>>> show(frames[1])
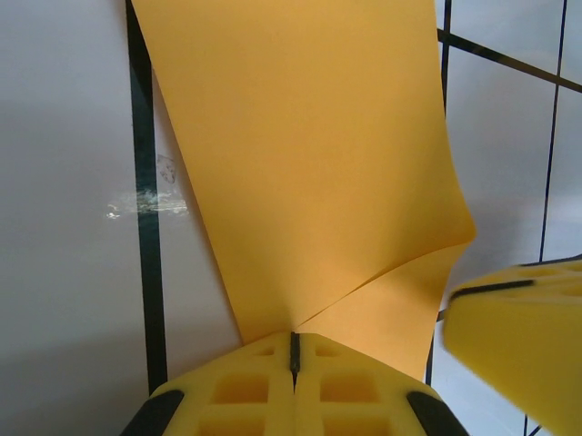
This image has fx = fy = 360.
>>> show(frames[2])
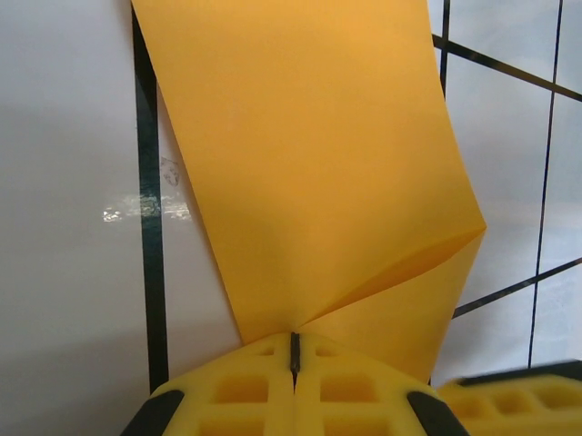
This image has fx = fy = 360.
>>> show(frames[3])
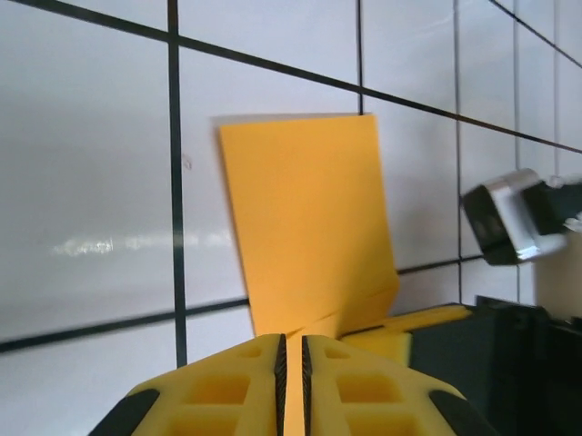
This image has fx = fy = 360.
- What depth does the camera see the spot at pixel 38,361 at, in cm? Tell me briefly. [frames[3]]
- Maybe 10.5 cm.
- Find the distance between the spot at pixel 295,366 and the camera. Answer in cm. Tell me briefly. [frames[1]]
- 7.3 cm from the camera.
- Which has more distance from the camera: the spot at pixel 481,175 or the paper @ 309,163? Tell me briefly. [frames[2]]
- The spot at pixel 481,175.
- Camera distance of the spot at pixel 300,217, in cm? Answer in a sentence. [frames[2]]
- I'd say 9.1 cm.
